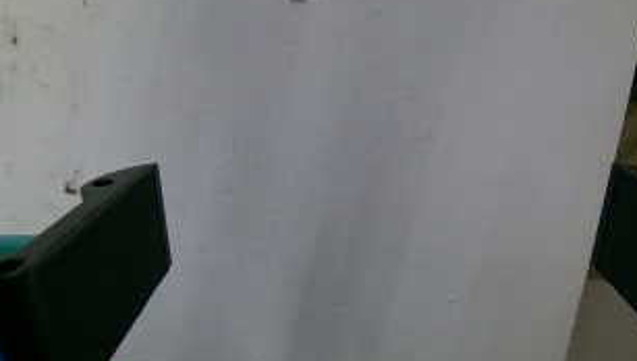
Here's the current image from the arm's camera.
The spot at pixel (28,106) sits 8.9 in from the camera.
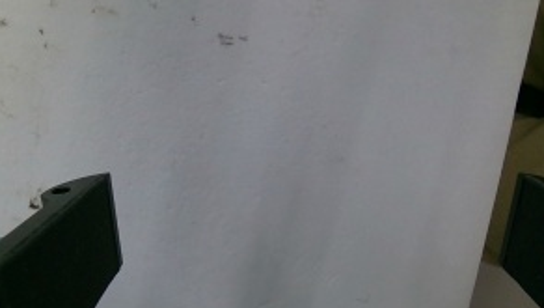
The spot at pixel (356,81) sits 8.8 in from the camera.
